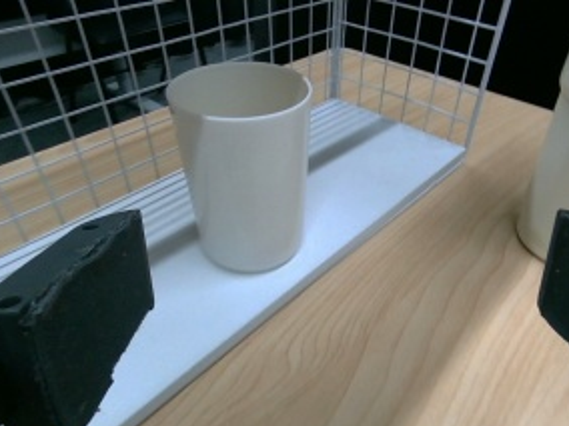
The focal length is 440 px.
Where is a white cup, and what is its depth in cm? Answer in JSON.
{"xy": [239, 101], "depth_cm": 25.2}
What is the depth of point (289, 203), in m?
0.236
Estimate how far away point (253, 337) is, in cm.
24.6
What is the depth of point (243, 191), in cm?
21.7
